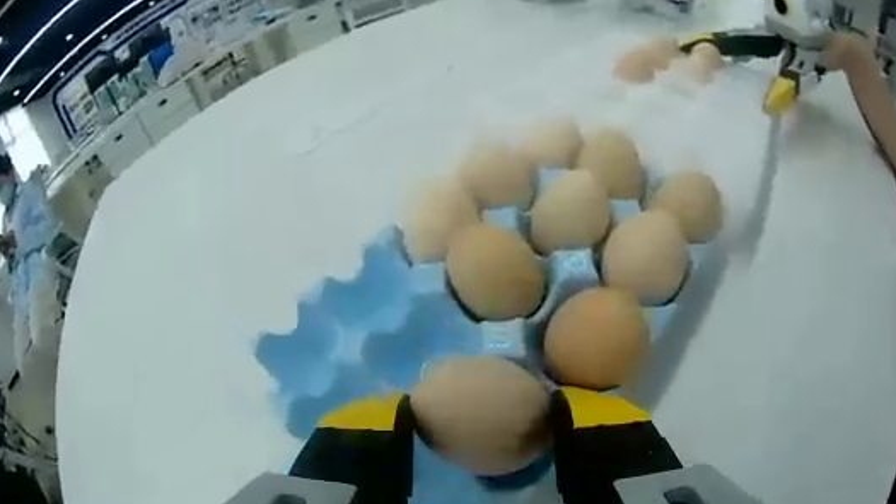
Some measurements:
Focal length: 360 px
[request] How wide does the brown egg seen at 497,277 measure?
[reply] 1.9in.
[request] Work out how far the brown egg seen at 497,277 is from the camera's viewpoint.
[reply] 6.1in.
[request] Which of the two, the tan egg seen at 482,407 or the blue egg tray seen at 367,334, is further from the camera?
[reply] The blue egg tray.
